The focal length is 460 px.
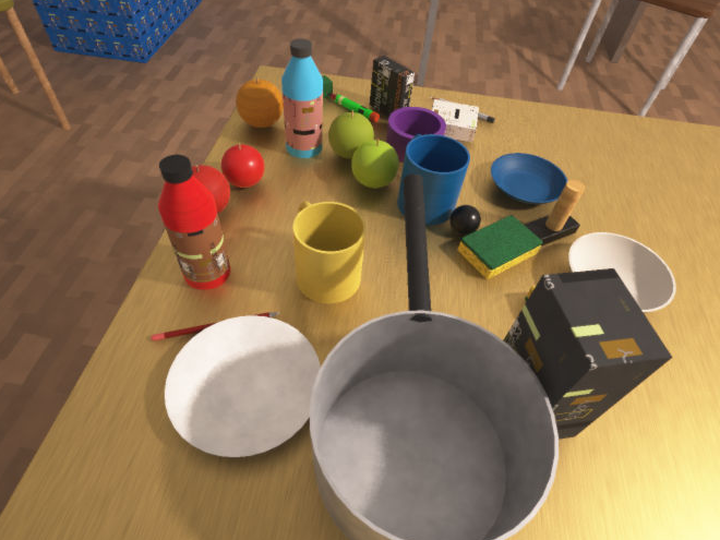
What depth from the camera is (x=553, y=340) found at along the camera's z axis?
0.39 m

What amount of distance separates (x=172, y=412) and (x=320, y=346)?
0.17 m

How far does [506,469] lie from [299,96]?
552 millimetres

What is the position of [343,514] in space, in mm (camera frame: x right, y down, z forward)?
(-13, 190, 349)

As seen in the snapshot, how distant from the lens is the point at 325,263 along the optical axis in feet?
1.68

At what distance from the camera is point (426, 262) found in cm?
46.2

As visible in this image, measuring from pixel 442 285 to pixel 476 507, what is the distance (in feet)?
0.88

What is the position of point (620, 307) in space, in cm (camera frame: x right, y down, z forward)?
(21.3, 3.1, 37.8)

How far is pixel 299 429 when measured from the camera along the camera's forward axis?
44.6 cm

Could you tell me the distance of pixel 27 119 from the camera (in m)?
1.82

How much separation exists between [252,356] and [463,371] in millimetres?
232

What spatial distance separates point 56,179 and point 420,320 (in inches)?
65.53

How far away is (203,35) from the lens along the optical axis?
2367mm

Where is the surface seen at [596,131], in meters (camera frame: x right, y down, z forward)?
(0.436, -0.254, 0.863)

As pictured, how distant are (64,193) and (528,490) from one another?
1713 mm

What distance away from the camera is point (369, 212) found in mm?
683

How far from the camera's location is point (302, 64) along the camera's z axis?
0.65 metres

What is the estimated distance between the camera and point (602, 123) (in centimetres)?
88.1
